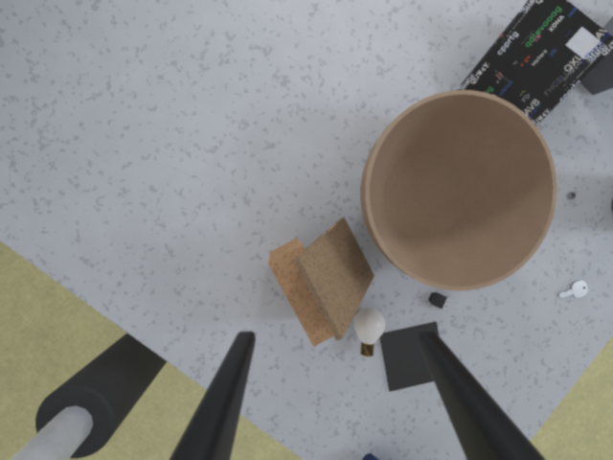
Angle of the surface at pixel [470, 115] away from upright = 16°
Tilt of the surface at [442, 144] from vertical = 45°
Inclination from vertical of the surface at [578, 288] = 90°
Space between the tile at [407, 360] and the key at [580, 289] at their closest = 17.6 cm
